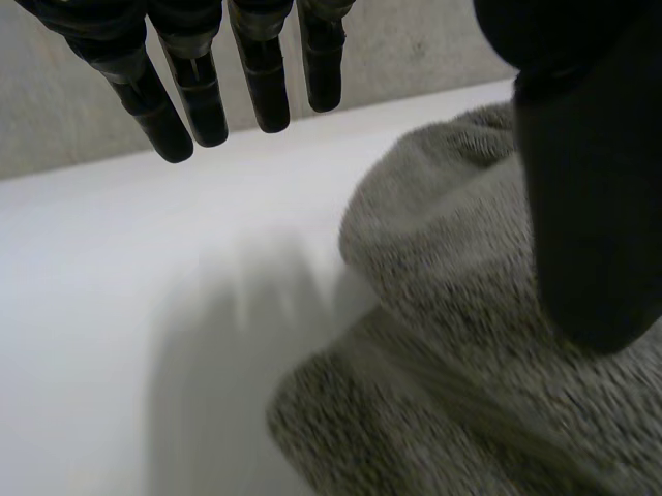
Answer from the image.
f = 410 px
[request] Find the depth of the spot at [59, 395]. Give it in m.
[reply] Approximately 0.239 metres.
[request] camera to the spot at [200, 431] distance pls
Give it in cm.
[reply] It's about 21.7 centimetres away.
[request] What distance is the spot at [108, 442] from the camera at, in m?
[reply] Somewhere near 0.215 metres.
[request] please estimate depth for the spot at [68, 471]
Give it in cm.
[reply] About 20.4 centimetres.
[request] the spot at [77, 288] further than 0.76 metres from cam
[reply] nope
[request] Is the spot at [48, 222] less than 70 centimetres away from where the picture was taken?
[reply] yep
